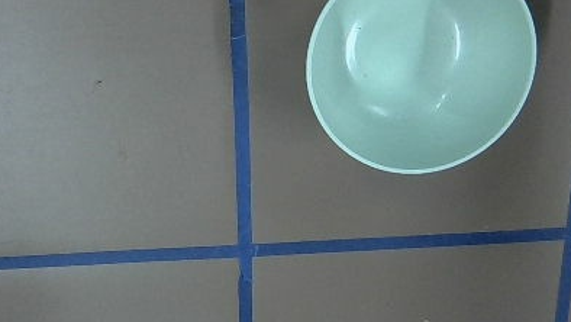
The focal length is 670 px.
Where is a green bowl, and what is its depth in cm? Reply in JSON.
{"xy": [422, 57], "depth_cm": 43.7}
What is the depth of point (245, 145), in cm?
46.1
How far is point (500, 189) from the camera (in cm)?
47.6
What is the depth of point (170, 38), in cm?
43.7
